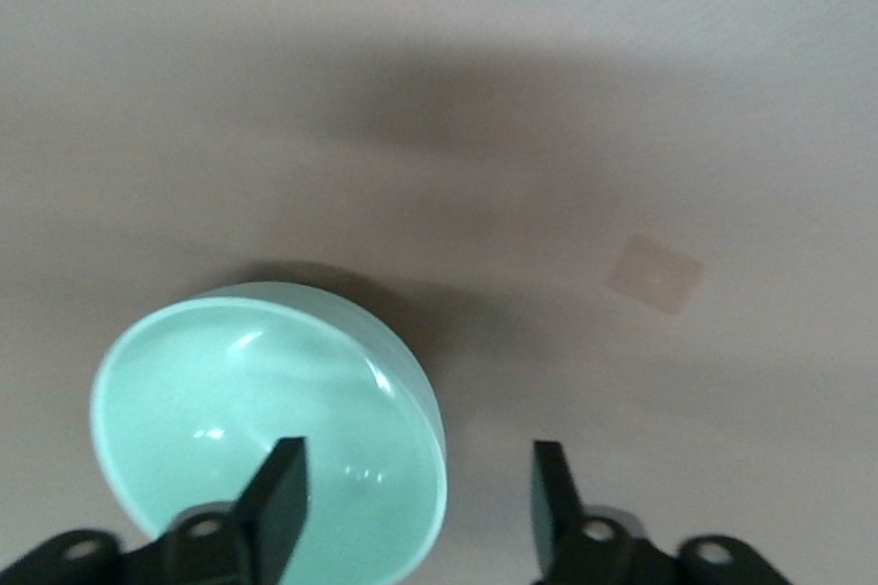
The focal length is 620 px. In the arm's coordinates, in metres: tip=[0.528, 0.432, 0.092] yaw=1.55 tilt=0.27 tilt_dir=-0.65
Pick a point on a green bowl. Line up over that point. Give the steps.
Green bowl: at (237, 369)
Where the gripper would land: (470, 320)
Gap right in the picture ≈ -0.093 m
Gap up in the picture ≈ -0.018 m
Picture right, in the arm's axes = (cos(yaw), sin(yaw)) = (cos(1.55), sin(1.55)) = (0.021, 1.000)
Picture up, in the arm's axes = (-sin(yaw), cos(yaw)) = (-1.000, 0.021)
Move = gap right · picture right + gap up · picture up = -0.093 · (0.021, 1.000) + (-0.018) · (-1.000, 0.021) = (0.016, -0.093) m
New position = tip + move = (0.528, 0.432) + (0.016, -0.093) = (0.544, 0.339) m
Length of the move = √(0.016² + (-0.093)²) = 0.094 m
Lined up before the move (within 0.02 m)? 0.094 ≥ 0.02, so no
